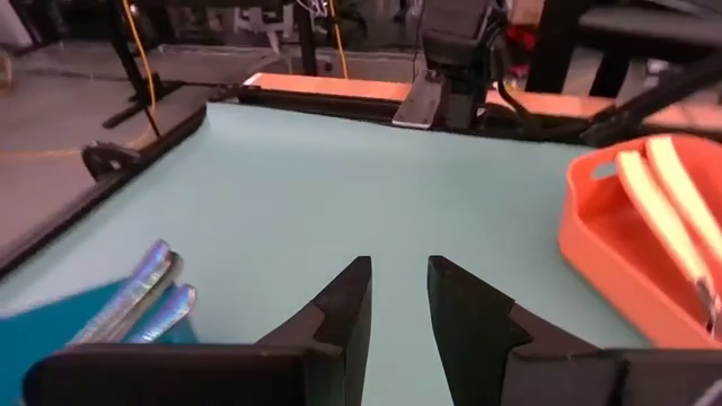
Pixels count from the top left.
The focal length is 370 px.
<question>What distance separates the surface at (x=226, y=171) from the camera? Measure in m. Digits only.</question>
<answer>0.442</answer>
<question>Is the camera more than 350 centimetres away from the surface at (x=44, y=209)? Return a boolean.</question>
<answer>False</answer>
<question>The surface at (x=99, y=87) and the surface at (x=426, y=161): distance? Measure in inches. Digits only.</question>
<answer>141.2</answer>
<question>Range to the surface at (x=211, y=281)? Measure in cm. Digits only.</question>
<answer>31.8</answer>
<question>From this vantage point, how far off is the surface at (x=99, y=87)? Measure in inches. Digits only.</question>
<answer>119.1</answer>
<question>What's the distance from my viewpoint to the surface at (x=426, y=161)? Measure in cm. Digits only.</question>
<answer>42.9</answer>
